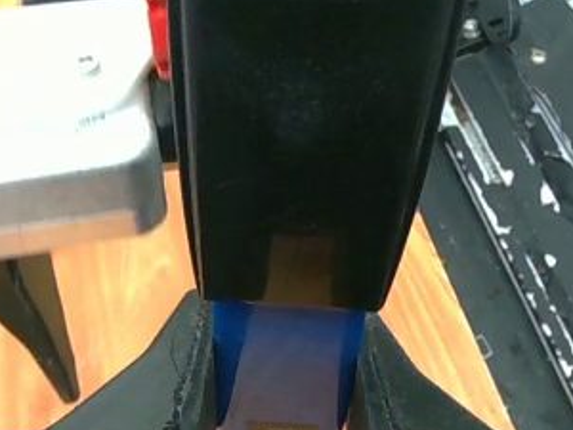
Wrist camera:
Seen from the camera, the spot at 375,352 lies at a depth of 4.3 in.
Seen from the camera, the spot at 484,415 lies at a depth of 15.3 in.
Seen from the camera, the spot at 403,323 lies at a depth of 16.9 in.
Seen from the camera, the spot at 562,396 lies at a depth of 15.1 in.
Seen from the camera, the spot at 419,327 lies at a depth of 16.7 in.
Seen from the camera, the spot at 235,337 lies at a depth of 4.3 in.
